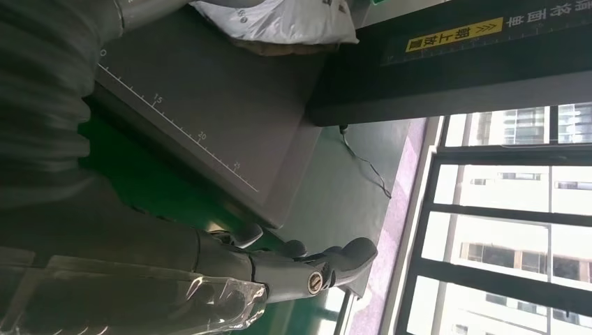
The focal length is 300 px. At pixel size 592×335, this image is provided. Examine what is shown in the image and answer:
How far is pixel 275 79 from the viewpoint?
319 mm

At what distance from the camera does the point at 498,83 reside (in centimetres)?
23.6

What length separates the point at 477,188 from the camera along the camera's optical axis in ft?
5.472

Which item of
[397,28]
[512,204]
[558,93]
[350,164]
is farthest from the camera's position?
[512,204]

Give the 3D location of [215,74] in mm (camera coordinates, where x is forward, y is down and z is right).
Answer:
(263, -85, -70)

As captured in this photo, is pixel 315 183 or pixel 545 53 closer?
pixel 545 53

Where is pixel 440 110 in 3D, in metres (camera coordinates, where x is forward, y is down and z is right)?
(0.278, -0.057, 0.135)

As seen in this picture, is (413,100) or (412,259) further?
(412,259)

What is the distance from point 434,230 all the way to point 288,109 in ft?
5.462

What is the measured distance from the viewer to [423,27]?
316 mm

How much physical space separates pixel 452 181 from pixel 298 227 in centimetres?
163.3

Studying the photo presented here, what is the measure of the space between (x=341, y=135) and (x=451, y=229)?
1.510 metres

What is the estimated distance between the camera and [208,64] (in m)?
0.257

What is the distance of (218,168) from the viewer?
0.881 feet

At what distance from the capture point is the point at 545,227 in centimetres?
145.9

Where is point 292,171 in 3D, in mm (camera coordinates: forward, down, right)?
(347, 0, -3)

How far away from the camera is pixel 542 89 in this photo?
0.225 meters

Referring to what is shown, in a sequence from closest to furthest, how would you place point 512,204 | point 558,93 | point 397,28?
1. point 558,93
2. point 397,28
3. point 512,204

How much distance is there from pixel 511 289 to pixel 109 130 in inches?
71.65

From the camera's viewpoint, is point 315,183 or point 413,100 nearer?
point 413,100

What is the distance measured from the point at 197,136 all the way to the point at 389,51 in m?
0.224

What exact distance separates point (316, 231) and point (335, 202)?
0.194 ft

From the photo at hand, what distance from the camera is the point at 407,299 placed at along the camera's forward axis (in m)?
1.695
